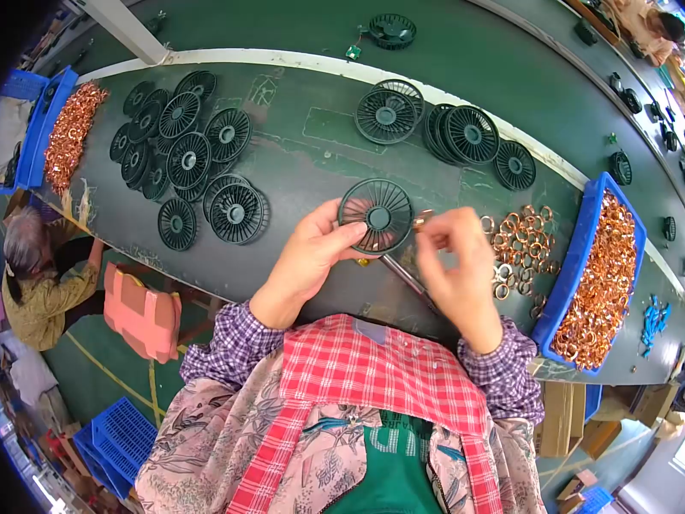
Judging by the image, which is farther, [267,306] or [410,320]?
[410,320]

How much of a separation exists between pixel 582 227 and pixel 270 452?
57.8 centimetres

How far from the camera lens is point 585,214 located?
337mm

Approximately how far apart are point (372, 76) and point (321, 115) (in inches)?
4.33

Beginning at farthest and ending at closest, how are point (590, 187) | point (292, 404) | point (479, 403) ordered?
point (590, 187) → point (479, 403) → point (292, 404)

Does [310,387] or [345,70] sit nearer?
[310,387]

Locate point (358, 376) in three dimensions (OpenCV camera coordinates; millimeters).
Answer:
(13, 113, 232)

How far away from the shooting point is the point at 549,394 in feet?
1.879

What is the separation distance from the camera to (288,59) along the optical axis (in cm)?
36.6

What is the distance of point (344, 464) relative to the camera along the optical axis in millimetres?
155

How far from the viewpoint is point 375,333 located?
0.319 metres

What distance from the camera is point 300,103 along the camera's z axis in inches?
14.40

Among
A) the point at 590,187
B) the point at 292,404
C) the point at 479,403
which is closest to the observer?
the point at 292,404

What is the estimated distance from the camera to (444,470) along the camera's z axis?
160 millimetres

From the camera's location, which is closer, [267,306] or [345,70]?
[267,306]

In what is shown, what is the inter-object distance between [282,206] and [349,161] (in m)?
0.121

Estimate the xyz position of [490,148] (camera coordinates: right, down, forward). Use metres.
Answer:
(0.214, -0.163, 0.320)

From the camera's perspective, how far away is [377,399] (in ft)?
0.679

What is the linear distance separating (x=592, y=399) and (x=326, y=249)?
4.059 feet

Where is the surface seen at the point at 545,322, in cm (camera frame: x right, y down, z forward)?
(35.8, 11.6, 35.6)

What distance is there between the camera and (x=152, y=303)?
2.042ft

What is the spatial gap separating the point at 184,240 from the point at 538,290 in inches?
24.56

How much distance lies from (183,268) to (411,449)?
0.424 meters
